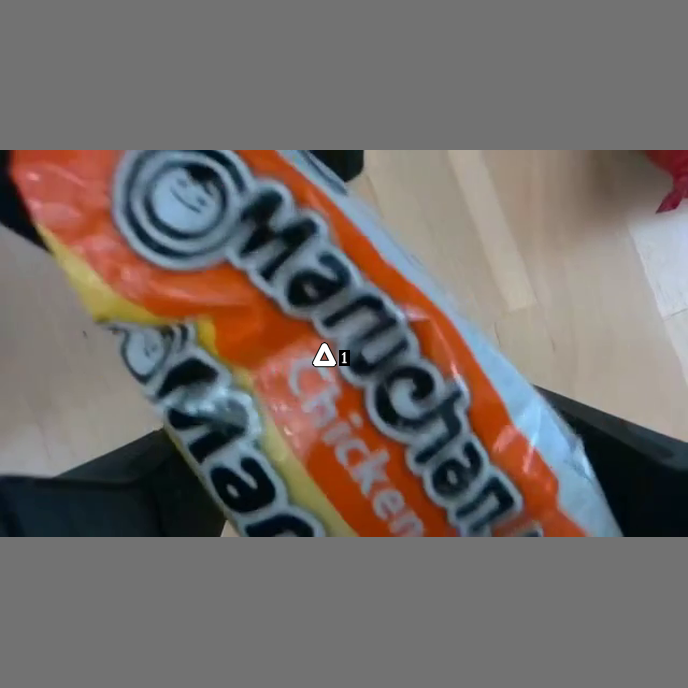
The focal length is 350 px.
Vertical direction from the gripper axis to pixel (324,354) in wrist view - up
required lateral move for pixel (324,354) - left
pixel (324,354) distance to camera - 5 centimeters
